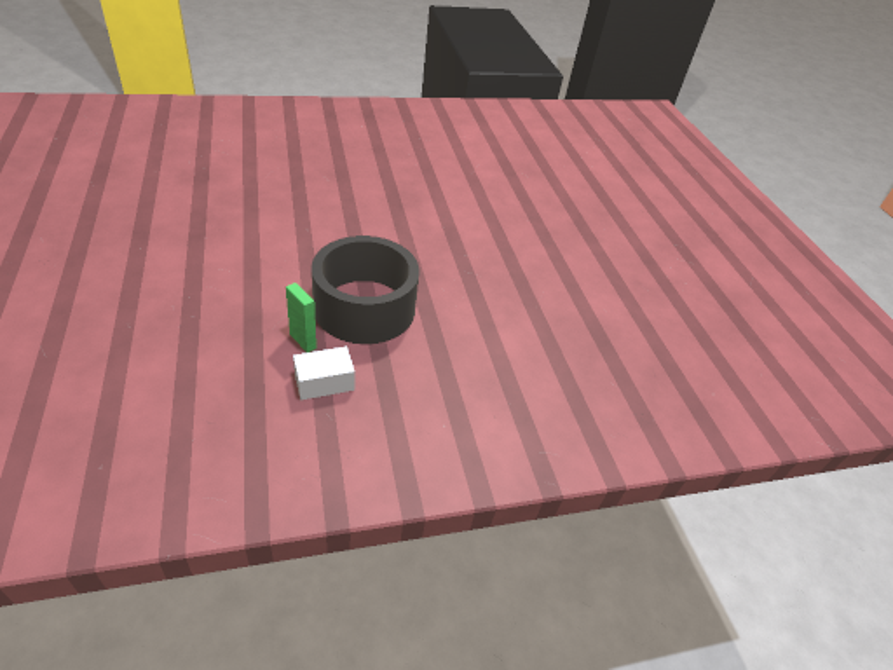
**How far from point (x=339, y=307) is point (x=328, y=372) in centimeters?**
6.1

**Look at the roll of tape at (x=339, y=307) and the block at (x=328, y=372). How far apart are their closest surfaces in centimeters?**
2.6

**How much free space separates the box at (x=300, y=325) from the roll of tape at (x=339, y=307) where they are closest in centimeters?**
1.8

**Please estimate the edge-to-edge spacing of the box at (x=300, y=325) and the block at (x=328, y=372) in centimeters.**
2.1

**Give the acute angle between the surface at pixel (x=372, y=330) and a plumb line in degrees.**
0

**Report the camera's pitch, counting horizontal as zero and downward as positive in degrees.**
45

